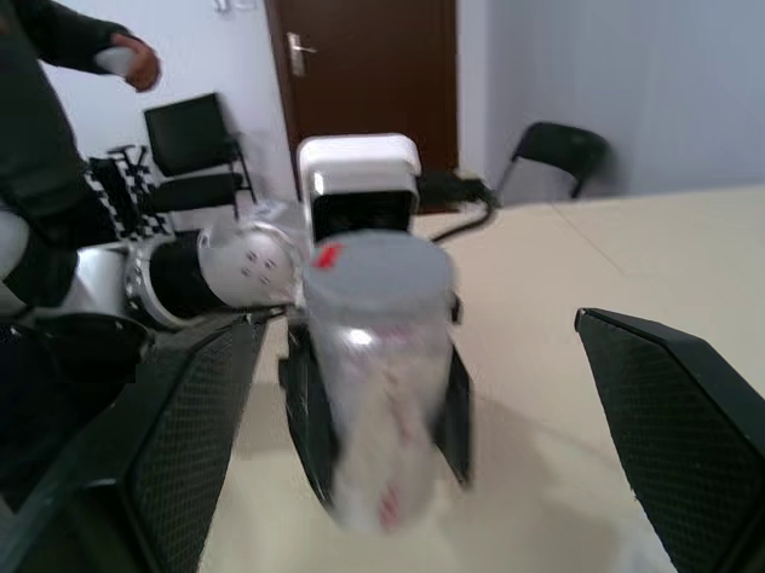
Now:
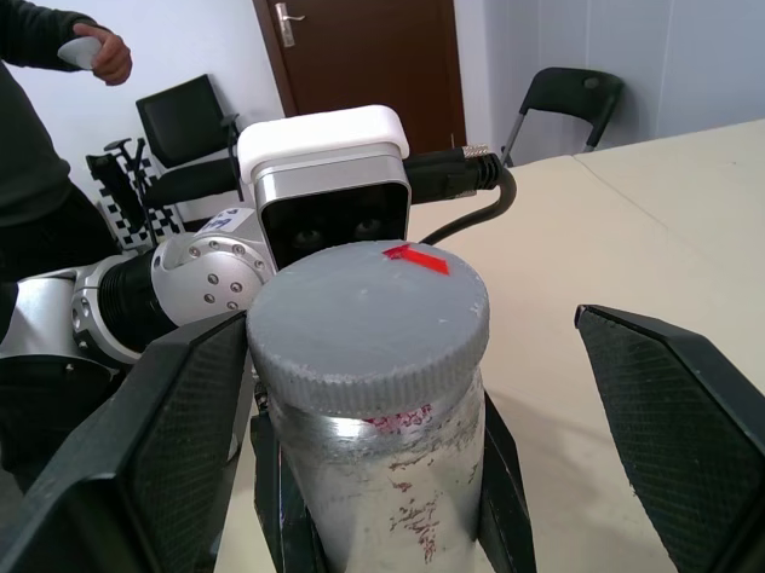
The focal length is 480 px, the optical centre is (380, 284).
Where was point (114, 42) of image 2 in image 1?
[147, 54]
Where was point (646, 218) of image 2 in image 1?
[615, 263]
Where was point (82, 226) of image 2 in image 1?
[91, 223]
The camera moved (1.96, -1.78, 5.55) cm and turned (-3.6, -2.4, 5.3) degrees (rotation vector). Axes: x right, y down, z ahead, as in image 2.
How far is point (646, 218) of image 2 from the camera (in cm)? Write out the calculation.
Same point in image 1: (615, 263)
Lens distortion: small
Without the rotation = (615, 263) rotated by (3.6, 2.4, -5.3) degrees = (638, 209)
Disparity in y = 209 - 218 = -9 px, too small to triangulate
Depth ≈ 49.5 cm
